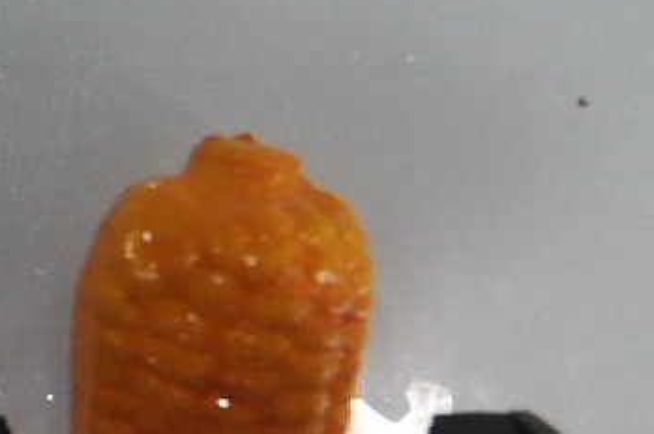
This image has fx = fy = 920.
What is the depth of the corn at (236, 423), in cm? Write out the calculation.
Physical size ≈ 3.8 cm
Edge pixels: (73, 419), (346, 427)
Size in pixels = √((346 − 73)² + (427 − 419)²) = 273 px
Distance from the camera = focal length × physical size ÷ size in pixels = 920 × 3.8 ÷ 273 = 12.8 cm
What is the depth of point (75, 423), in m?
0.132
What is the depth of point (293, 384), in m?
0.123
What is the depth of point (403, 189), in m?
0.162
